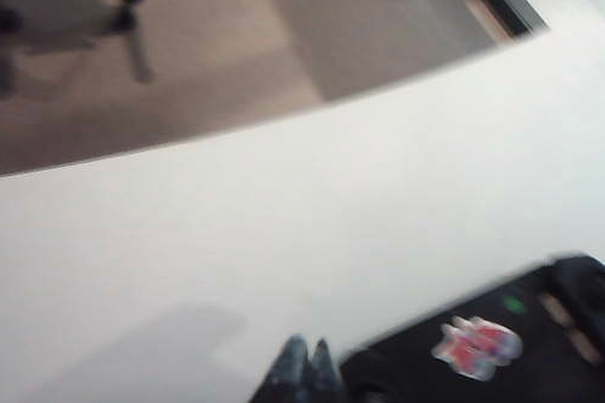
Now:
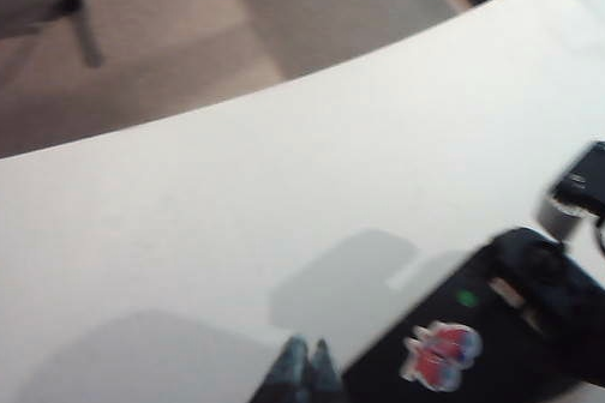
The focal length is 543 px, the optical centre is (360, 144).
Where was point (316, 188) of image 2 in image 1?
[364, 202]
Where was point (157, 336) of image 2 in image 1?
[214, 331]
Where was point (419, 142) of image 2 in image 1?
[464, 163]
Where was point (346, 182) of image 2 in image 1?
[392, 198]
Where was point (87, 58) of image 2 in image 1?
[138, 74]
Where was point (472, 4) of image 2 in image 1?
[510, 35]
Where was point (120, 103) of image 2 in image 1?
[167, 118]
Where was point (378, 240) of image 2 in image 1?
[422, 255]
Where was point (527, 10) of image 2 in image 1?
[572, 42]
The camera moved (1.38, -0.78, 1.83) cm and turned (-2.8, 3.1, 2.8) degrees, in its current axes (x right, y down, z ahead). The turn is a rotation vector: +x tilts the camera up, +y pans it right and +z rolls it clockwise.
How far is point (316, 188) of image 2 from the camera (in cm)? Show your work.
Same point in image 1: (364, 202)
Lens distortion: small
Corrected for the turn = (364, 202) rotated by (2.8, -3.1, -2.8) degrees = (337, 176)
Disparity in x = 337 - 316 = 21 px
Pixels from centre = 337 - 360 = -23 px
Depth = (focal length · move right - pixels from centre · move ahead) / disparity = (543 · 1.38 - (-23) · 1.83) / 21 = (749.34 - (-42.09)) / 21 = 791.43 / 21 = 37.7 cm
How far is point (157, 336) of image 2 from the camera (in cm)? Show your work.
Same point in image 1: (214, 331)
Lens distortion: small
Corrected for the turn = (214, 331) rotated by (2.8, -3.1, -2.8) degrees = (193, 312)
Disparity in x = 193 - 157 = 36 px
Pixels from centre = 193 - 360 = -167 px
Depth = (focal length · move right - pixels from centre · move ahead) / disparity = (543 · 1.38 - (-167) · 1.83) / 36 = (749.34 - (-305.61)) / 36 = 1054.95 / 36 = 29.3 cm
